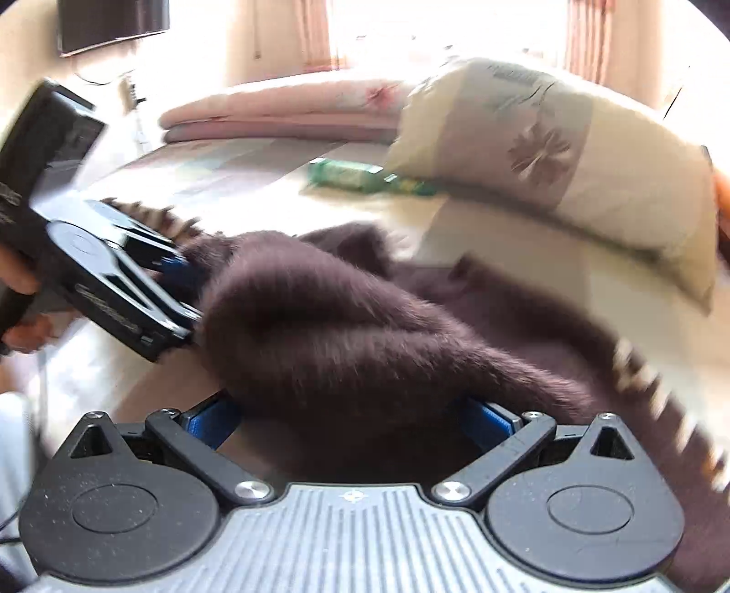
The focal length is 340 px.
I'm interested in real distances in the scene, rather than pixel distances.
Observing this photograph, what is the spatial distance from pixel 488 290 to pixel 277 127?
0.92 meters

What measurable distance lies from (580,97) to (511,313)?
1.527 ft

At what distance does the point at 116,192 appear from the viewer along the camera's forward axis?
783 mm

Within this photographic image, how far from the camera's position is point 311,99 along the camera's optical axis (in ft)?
2.69

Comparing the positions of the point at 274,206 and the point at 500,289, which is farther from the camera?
the point at 274,206

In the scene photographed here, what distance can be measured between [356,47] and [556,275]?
2.61 meters

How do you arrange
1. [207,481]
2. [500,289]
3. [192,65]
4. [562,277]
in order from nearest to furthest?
[207,481] < [500,289] < [562,277] < [192,65]

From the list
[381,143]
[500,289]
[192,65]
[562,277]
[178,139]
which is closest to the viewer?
[500,289]

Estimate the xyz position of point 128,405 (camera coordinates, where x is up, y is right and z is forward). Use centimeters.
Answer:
(-9.1, -22.2, 27.6)

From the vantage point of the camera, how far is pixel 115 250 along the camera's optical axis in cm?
14.8

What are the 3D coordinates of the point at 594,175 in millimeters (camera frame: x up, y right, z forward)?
(222, 388, 412)

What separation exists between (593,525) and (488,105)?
0.63m

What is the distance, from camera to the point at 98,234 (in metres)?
0.15

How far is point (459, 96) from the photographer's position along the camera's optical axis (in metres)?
0.51

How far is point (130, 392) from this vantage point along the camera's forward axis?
28.9cm

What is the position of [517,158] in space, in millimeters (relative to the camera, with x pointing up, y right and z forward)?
(258, 274, 478)

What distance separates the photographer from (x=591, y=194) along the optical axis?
1.397ft

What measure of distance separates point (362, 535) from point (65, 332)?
516mm

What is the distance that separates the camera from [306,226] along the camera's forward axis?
514 millimetres

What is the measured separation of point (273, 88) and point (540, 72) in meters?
0.77

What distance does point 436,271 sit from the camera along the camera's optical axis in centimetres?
38.6

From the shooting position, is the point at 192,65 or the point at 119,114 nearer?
the point at 119,114
